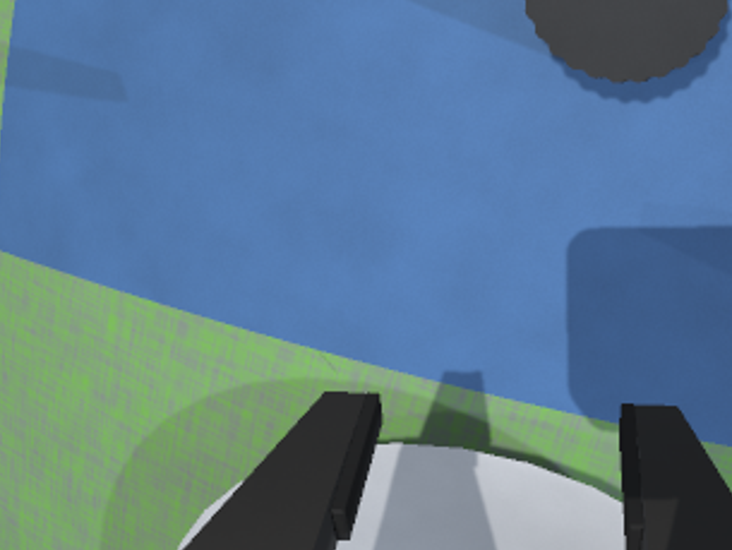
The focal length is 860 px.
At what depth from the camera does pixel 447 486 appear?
25.3cm

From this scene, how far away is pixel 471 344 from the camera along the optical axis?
0.257m

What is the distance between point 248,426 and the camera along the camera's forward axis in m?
0.292

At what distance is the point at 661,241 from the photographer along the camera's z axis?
0.757ft

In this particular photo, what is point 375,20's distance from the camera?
245mm

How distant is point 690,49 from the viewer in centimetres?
18.9

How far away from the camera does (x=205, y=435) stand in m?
0.299
